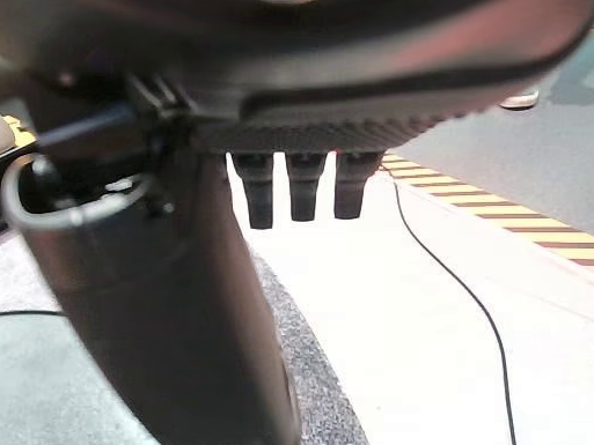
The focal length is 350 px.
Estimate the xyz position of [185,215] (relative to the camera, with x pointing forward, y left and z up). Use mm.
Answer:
(59, 19, 1)

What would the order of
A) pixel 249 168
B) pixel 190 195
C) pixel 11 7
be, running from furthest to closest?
1. pixel 249 168
2. pixel 190 195
3. pixel 11 7

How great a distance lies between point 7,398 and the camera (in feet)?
1.74

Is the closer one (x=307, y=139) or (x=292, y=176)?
(x=307, y=139)

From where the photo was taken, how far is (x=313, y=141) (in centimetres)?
6.8

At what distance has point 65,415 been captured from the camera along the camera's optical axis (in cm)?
47.9

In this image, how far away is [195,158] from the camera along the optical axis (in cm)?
6.0

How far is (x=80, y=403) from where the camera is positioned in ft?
1.60

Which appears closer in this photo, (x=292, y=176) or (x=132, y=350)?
(x=132, y=350)

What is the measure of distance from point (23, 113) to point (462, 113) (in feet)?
0.22

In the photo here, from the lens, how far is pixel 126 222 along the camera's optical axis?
2.10 inches

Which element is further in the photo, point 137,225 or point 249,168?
point 249,168

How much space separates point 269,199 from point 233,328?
0.08 meters

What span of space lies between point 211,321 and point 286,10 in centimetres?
5.2

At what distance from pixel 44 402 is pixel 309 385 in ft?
1.42

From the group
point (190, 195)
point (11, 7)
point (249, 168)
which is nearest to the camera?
point (11, 7)

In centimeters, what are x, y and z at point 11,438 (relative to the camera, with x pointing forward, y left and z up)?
(46.9, 42.7, -32.3)

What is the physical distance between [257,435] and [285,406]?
0.01m

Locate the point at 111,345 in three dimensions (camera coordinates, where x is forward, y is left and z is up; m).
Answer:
(0.059, 0.033, -0.022)

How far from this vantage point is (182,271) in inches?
2.39

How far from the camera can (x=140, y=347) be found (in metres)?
0.06

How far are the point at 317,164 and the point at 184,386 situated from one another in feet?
0.30

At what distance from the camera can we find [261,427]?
7.6 cm
